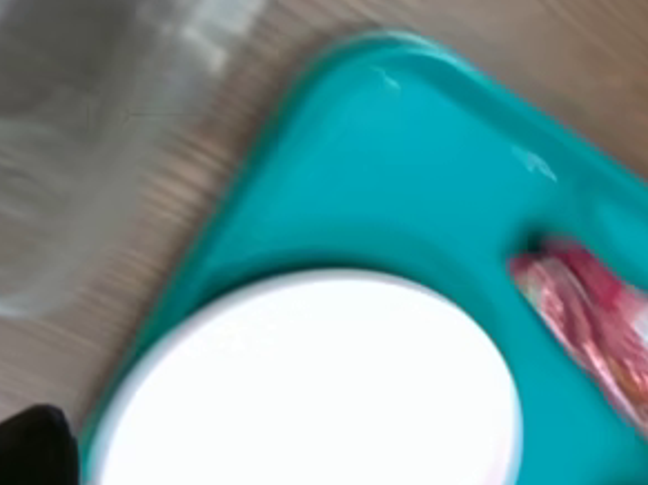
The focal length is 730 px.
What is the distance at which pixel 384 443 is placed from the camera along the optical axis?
35.2cm

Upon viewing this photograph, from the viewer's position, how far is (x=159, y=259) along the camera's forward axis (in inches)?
12.06

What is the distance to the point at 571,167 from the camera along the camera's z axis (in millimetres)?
328

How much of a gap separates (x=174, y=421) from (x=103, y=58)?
152mm

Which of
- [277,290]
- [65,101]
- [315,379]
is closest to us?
[65,101]

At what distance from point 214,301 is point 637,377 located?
0.218 metres

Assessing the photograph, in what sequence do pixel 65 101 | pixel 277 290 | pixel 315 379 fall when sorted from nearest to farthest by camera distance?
pixel 65 101
pixel 277 290
pixel 315 379

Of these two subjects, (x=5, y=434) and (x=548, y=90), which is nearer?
(x=5, y=434)

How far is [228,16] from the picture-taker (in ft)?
0.925

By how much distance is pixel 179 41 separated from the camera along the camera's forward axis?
0.920ft

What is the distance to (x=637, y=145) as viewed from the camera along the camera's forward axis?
0.339 m

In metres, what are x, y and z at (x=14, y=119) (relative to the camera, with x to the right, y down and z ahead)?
(-0.111, -0.046, 0.278)

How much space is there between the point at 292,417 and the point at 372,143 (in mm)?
128

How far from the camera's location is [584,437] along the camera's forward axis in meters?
0.385

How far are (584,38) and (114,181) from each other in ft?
0.699

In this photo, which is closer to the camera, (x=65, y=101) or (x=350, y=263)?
(x=65, y=101)

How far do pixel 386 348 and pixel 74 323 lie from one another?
0.430 ft

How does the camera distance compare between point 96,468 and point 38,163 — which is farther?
point 96,468

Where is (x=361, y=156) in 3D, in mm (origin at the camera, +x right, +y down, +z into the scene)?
(17, -37, 308)

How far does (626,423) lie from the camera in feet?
1.273

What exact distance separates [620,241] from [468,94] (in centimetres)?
11.7

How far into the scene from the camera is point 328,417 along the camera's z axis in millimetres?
340

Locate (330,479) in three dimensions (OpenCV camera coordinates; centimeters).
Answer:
(0.5, 11.1, 35.1)
